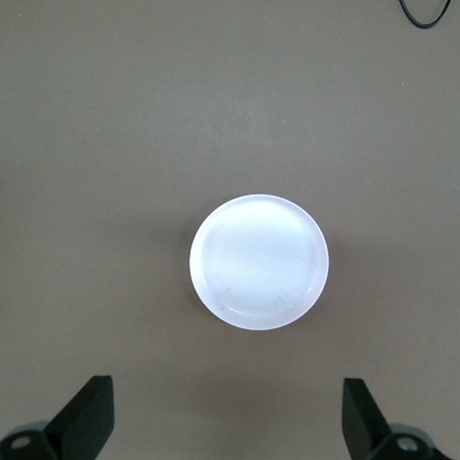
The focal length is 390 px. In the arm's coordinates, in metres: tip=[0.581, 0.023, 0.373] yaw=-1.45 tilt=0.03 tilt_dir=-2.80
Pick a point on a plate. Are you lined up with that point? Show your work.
Plate: at (258, 252)
Going straight down, the gripper lands at: (245, 249)
Gap right in the picture ≈ 0.019 m
Gap up in the picture ≈ -0.004 m
Picture right, in the arm's axes = (cos(yaw), sin(yaw)) = (cos(-1.45), sin(-1.45)) = (0.121, -0.993)
Picture up, in the arm's axes = (-sin(yaw), cos(yaw)) = (0.993, 0.121)
Move = gap right × picture right + gap up × picture up = 0.019 × (0.121, -0.993) + (-0.004) × (0.993, 0.121) = (-0.002, -0.019) m
Target = tip + move = (0.581, 0.023) + (-0.002, -0.019) = (0.579, 0.004) m
Length of the move = √((-0.002)² + (-0.019)²) = 0.019 m
Lined up (within 0.02 m)? 0.019 < 0.02, so yes
